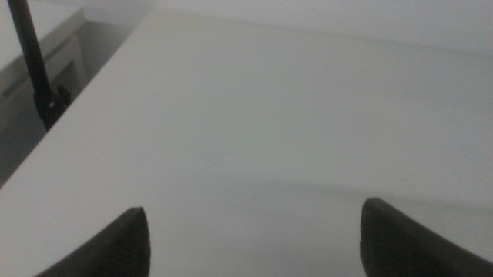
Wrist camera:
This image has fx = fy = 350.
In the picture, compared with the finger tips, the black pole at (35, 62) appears higher.
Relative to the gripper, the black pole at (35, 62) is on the left.
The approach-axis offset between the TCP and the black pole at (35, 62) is 12 in.
